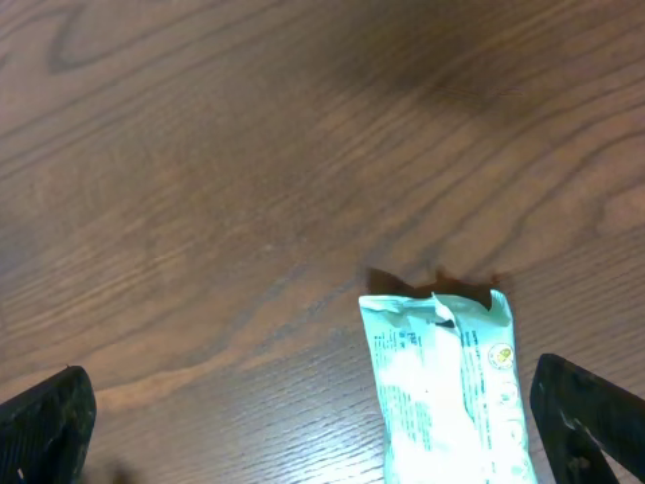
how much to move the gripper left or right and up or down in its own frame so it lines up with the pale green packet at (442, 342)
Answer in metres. 0.070 to the right, 0.067 down
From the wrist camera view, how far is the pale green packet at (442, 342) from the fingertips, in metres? 0.145
